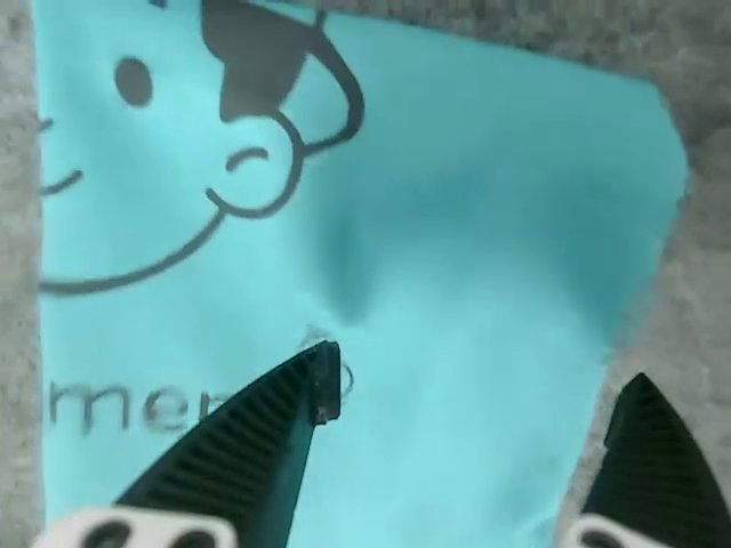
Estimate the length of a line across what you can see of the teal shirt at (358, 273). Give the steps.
True span ~ 18.0 cm
Endpoints: (41, 273), (653, 273)
Span in pixels = 653 - 41 = 612 px
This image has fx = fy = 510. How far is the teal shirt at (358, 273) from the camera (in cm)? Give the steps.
Distance from the camera = focal length * true span / span in pixels = 510 * 18.0 / 612 = 15.0 cm
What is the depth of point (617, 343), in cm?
15.2
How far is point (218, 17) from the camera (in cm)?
13.0
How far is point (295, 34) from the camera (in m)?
0.130
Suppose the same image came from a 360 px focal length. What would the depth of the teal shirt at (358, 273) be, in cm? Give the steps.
Distance from the camera = focal length * true span / span in pixels = 360 * 18.0 / 612 = 10.6 cm
